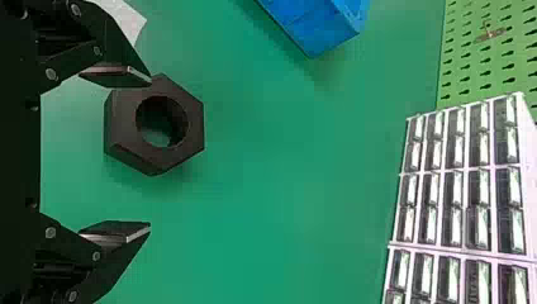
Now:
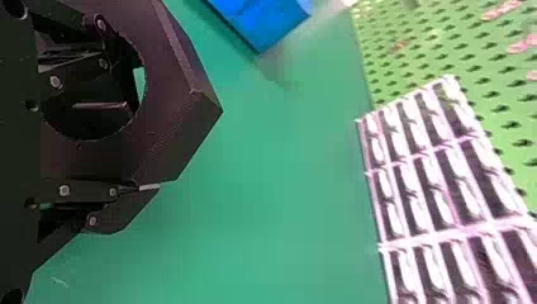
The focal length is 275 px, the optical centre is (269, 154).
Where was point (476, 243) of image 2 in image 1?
[472, 267]
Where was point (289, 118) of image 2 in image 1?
[325, 120]
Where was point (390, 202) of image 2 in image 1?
[411, 207]
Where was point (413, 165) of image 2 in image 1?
[444, 179]
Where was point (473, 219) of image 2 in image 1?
[478, 245]
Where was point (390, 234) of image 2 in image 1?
[401, 236]
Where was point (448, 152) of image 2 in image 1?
[482, 175]
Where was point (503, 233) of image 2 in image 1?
[500, 266]
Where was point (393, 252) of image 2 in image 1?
[398, 251]
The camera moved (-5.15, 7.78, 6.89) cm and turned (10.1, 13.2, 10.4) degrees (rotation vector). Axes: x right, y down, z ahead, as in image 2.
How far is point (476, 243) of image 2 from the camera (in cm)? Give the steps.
Match in image 1: (472, 267)
Lens distortion: small
Without the rotation = (472, 267) rotated by (-10.1, -13.2, -10.4) degrees = (417, 276)
Disparity in x = 417 - 476 = -59 px
Pixels from centre = 417 - 269 = 148 px
Depth = (focal length · move right - pixels from centre · move ahead) / disparity = (275 · (-5.15) - 148 · 6.89) / (-59) = (-1416.25 - 1019.72) / (-59) = -2435.97 / (-59) = 41.3 cm
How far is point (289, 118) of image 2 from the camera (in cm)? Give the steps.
Match in image 1: (325, 120)
Lens distortion: small
Without the rotation = (325, 120) rotated by (-10.1, -13.2, -10.4) degrees = (258, 165)
Disparity in y = 165 - 118 = 47 px
Pixels from centre = 165 - 154 = 11 px
Depth = (focal length · move down - pixels from centre · move ahead) / disparity = (275 · 7.78 - 11 · 6.89) / 47 = (2139.5 - 75.79) / 47 = 2063.71 / 47 = 43.9 cm
